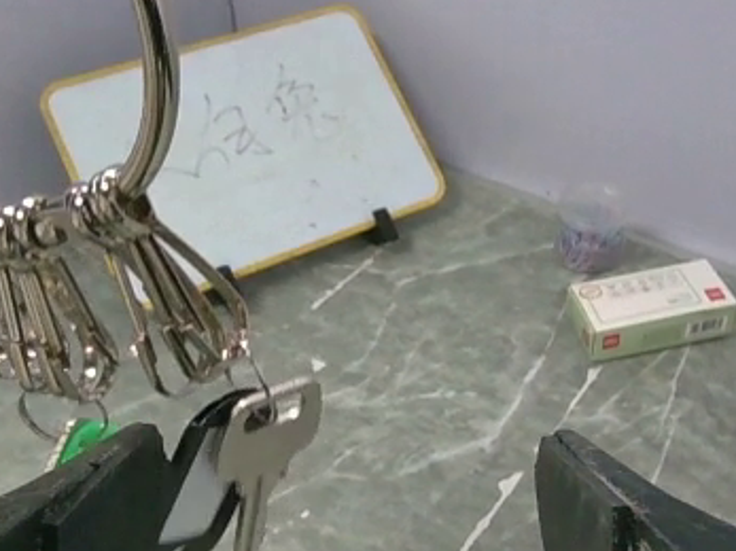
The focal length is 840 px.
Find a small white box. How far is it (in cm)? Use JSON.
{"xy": [656, 308], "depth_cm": 61.5}
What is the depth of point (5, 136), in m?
0.740
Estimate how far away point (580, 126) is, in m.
0.733
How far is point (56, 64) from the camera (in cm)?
75.5
